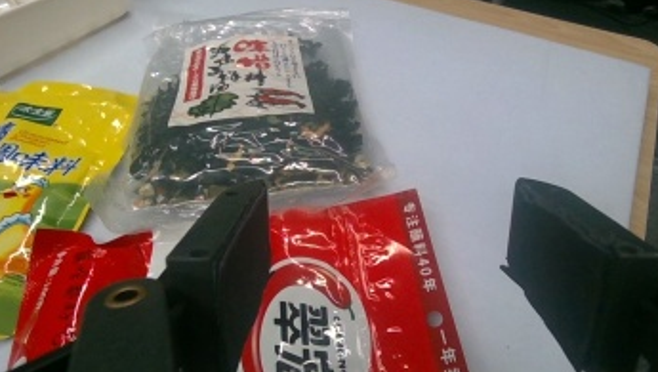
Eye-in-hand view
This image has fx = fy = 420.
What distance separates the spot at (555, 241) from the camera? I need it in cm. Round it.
8 cm
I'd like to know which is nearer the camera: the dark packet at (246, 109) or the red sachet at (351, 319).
the red sachet
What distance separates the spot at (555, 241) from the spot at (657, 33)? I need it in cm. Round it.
219 cm
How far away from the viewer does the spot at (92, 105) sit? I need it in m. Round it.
0.33 m
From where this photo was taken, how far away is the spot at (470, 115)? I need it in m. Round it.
0.33 m
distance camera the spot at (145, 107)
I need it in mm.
319 mm
